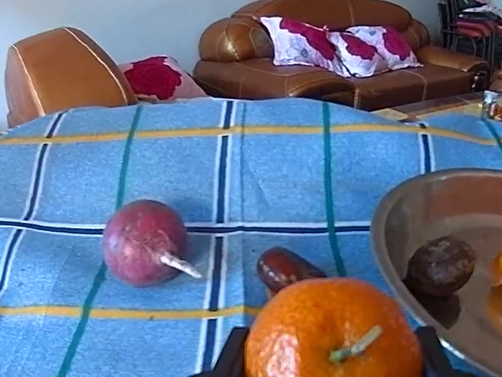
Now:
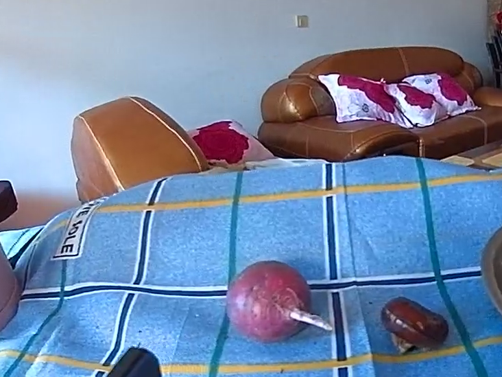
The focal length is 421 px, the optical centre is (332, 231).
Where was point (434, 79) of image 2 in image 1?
[379, 31]
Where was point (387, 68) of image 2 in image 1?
[332, 16]
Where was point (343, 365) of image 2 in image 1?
[213, 316]
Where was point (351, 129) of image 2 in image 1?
[287, 73]
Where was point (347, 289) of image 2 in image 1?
[232, 234]
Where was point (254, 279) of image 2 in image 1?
[127, 218]
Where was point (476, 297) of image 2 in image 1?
[367, 254]
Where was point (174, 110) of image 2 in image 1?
[107, 43]
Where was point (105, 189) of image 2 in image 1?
[31, 121]
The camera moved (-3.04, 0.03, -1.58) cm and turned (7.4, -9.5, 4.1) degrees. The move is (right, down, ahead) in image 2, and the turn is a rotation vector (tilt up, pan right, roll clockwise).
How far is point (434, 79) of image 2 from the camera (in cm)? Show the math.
Same point in image 1: (379, 31)
Lens distortion: too large to triangulate
Depth by eye: about 285.3 cm
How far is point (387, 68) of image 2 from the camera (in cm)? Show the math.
Same point in image 1: (332, 16)
Lens distortion: too large to triangulate
Depth by eye: about 287.0 cm
